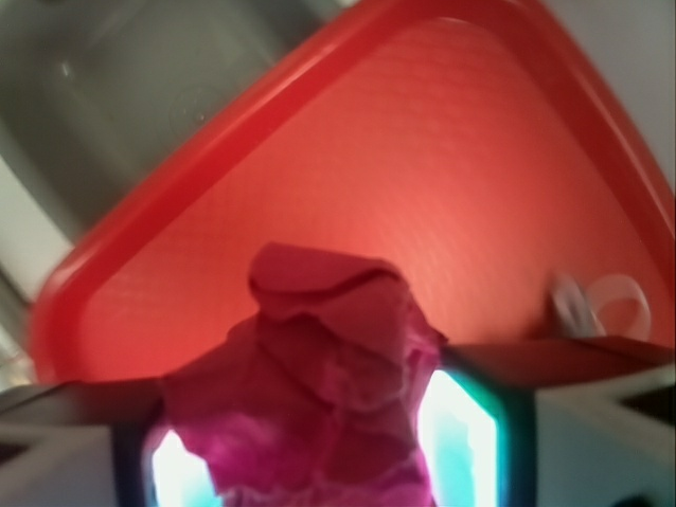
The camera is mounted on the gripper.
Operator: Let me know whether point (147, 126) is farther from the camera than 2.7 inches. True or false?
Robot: True.
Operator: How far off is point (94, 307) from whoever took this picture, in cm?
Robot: Roughly 15.6 centimeters.
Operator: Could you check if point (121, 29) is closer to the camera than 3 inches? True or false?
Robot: False.
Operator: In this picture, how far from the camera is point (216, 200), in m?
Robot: That's 0.151 meters.
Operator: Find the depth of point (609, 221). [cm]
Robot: Its depth is about 15.3 centimeters.
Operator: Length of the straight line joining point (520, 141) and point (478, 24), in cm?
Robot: Looks like 5.1 centimeters.
